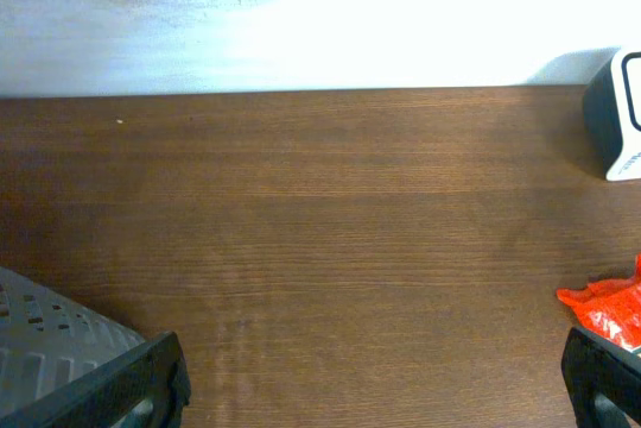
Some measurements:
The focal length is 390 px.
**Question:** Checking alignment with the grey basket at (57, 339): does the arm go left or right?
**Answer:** left

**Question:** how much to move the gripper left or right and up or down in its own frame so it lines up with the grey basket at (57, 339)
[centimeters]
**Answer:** left 18.1, down 8.7

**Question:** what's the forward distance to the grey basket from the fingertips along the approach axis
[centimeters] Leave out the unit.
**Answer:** 9.3

